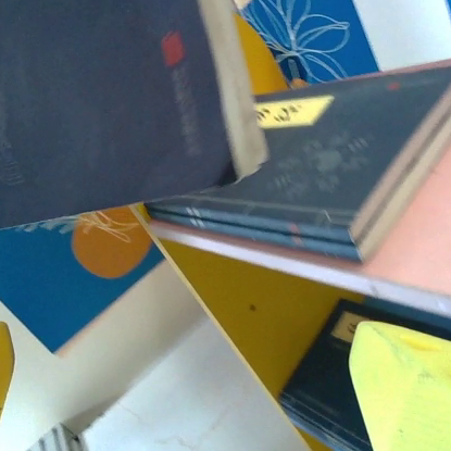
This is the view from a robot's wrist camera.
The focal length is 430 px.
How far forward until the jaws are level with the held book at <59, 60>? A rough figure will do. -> Around 6 cm.
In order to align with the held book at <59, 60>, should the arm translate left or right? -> Left.
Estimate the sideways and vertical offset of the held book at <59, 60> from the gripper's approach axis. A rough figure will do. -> 4 cm left, then 5 cm up.
